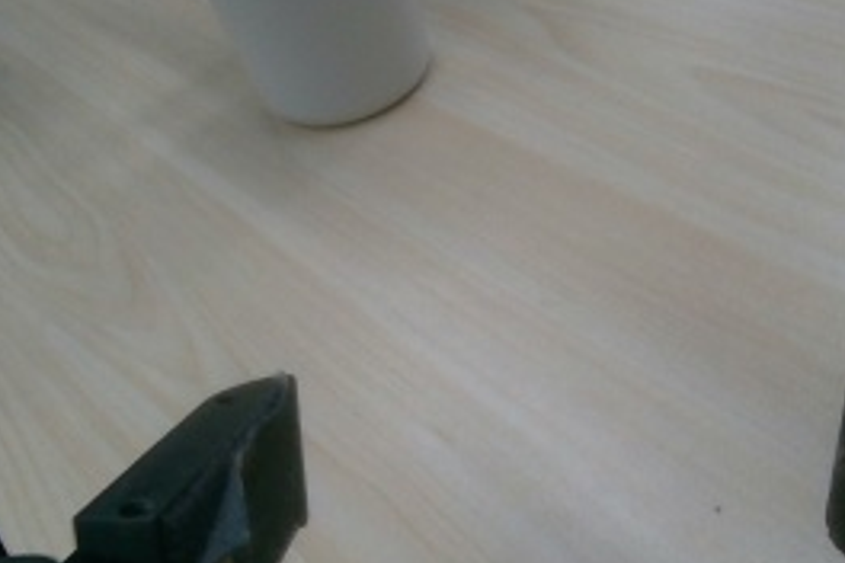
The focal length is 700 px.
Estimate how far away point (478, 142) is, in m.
0.239
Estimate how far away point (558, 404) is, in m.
0.172
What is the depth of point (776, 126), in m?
0.219
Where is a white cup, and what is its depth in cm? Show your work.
Position in the image: (331, 36)
Endpoints: (241, 52), (427, 52)
Span in the image = 427 - 241 = 186 px
Real span ~ 6.5 cm
Depth = focal length * real span / span in the image = 700 * 6.5 / 186 = 24.5 cm
